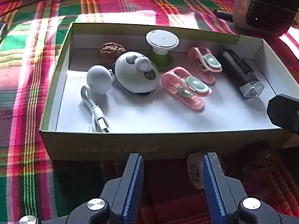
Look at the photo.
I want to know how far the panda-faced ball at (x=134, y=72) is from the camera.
21.0 centimeters
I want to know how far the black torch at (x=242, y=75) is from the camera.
24.2 centimeters
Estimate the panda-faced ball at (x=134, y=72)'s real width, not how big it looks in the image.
4.5 centimeters
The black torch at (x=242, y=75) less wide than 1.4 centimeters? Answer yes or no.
no
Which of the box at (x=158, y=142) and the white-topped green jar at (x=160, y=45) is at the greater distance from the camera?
the white-topped green jar
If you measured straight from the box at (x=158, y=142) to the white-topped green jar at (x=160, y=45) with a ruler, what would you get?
11.0 centimeters
